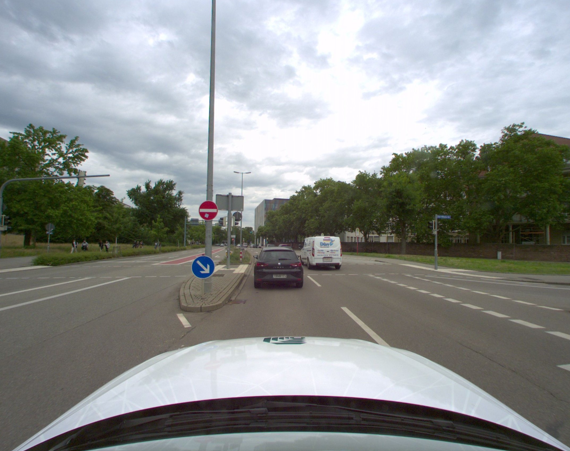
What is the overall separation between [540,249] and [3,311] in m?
51.2

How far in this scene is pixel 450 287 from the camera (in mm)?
9088

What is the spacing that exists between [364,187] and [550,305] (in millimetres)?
50032

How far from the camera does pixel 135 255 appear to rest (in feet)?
101

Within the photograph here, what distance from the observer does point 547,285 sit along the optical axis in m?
11.4

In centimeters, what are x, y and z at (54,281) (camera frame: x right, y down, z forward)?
(-1057, 253, 1150)

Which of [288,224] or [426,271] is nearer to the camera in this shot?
[426,271]

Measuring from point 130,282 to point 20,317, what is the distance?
550 cm

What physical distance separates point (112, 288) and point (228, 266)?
264 inches

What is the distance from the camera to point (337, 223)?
59.7m

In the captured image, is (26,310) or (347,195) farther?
(347,195)

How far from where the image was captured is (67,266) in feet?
61.1

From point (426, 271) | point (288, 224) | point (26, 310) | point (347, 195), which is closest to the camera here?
point (26, 310)

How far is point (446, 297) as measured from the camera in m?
7.35

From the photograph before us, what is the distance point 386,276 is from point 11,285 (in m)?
16.2

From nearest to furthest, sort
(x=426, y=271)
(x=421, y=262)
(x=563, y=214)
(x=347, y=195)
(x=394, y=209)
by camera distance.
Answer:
(x=426, y=271), (x=421, y=262), (x=394, y=209), (x=563, y=214), (x=347, y=195)

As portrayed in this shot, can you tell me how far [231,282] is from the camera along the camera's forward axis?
9694 millimetres

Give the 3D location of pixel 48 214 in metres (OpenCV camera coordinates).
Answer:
(-24.12, -1.07, 25.89)

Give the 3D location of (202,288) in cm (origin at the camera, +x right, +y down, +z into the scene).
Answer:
(-281, 209, 855)

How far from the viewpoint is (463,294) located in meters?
7.86

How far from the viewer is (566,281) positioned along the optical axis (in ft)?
41.7

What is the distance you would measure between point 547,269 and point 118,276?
88.6 feet

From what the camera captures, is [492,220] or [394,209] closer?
[394,209]
